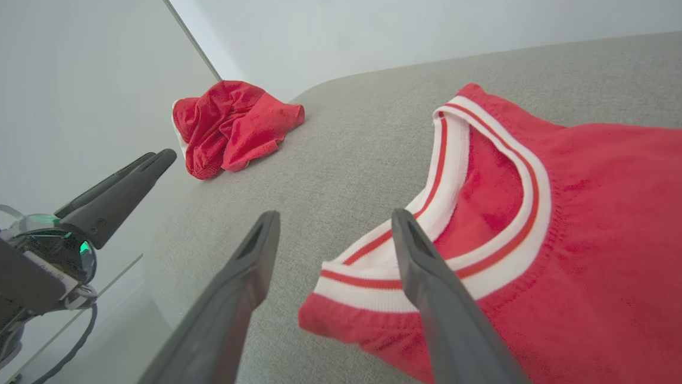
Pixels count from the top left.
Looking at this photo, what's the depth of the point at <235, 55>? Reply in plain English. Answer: From the viewpoint of this photo, the point at <235, 55> is 106.9 cm away.
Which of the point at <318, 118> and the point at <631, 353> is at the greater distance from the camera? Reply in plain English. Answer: Measured from the camera, the farther of the point at <318, 118> and the point at <631, 353> is the point at <318, 118>.
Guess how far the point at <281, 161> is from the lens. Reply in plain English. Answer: Seen from the camera, the point at <281, 161> lies at a depth of 38.9 cm.
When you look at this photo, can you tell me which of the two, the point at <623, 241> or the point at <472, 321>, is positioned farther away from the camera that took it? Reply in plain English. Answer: Between the point at <623, 241> and the point at <472, 321>, the more distant from the lens is the point at <623, 241>.
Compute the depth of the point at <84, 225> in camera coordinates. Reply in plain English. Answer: From where the picture was taken, the point at <84, 225> is about 17.7 cm away.
